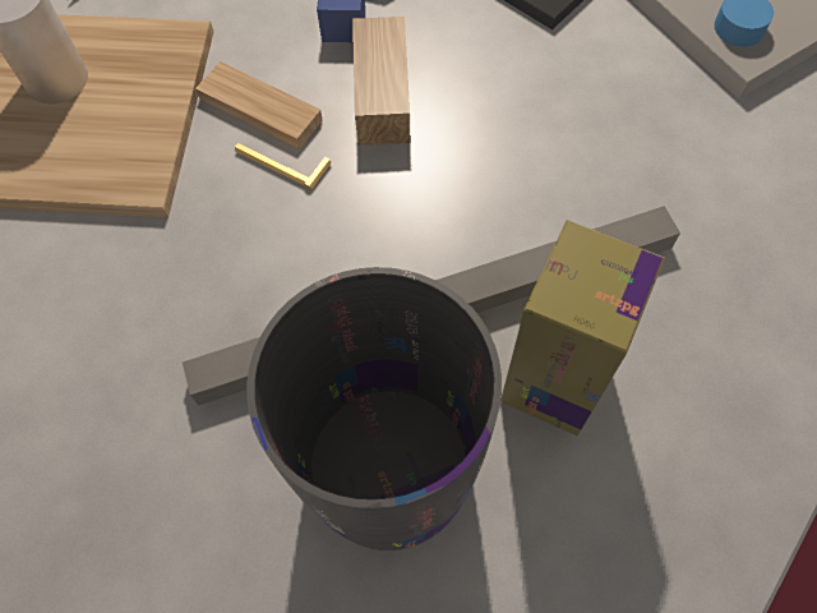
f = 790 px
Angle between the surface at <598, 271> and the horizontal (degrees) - 0 degrees
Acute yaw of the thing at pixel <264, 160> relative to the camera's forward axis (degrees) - 57 degrees
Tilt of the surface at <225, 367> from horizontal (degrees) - 0 degrees
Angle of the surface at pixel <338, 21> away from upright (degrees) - 0 degrees
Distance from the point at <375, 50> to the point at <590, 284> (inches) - 8.2 in
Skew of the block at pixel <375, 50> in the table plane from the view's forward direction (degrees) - 0 degrees
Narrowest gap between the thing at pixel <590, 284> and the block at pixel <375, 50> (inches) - 4.9 in
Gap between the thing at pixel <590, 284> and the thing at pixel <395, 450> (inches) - 0.7 in
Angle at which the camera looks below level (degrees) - 64 degrees
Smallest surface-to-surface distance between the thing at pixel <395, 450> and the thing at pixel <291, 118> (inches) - 5.6 in
